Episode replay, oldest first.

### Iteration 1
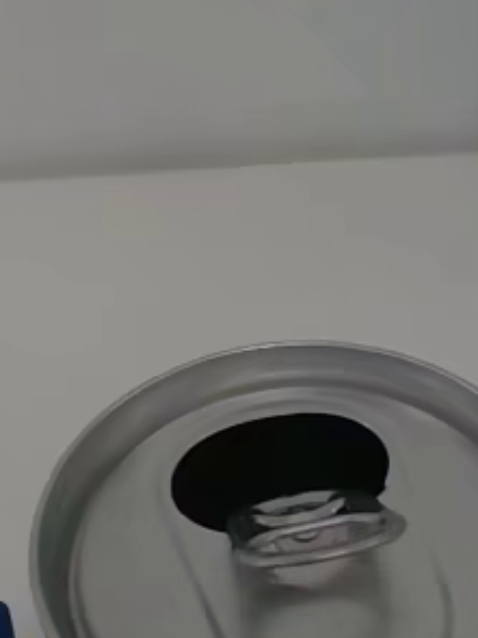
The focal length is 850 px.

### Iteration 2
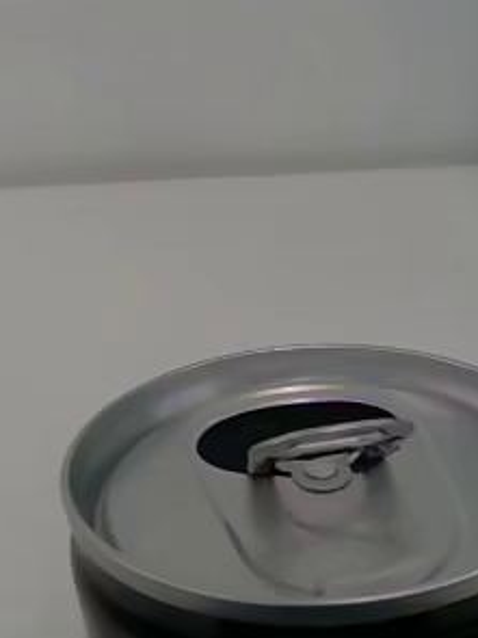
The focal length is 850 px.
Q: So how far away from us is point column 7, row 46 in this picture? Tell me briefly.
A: About 35.3cm.
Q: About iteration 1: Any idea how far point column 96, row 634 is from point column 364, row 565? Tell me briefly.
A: Close to 2.5cm.
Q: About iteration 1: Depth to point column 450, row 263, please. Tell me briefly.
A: About 31.2cm from the camera.
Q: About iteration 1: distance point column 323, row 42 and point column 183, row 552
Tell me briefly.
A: roughly 30.9cm
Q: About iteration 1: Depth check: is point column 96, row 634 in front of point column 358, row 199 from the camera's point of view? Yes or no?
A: Yes
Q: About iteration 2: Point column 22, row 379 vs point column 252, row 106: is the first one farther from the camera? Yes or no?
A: No
